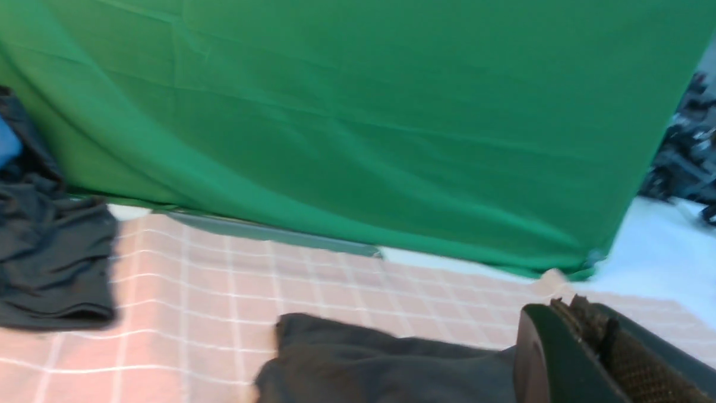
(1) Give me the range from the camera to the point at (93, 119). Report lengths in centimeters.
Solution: 58.8 centimetres
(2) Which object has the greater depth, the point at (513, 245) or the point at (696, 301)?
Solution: The point at (696, 301)
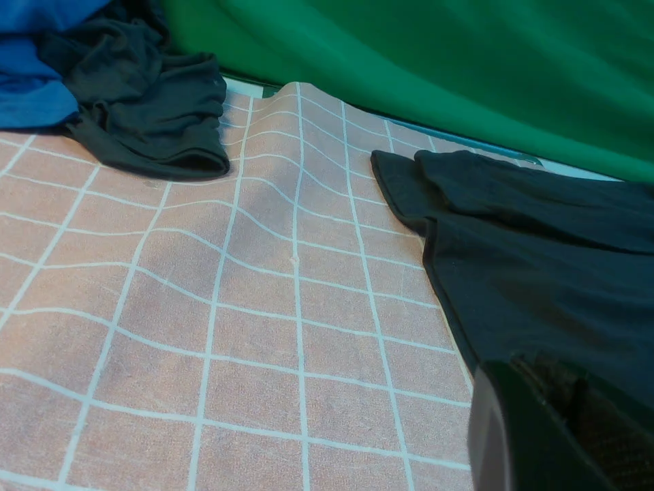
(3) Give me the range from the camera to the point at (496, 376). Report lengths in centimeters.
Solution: 10.8 centimetres
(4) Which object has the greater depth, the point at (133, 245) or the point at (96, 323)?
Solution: The point at (133, 245)
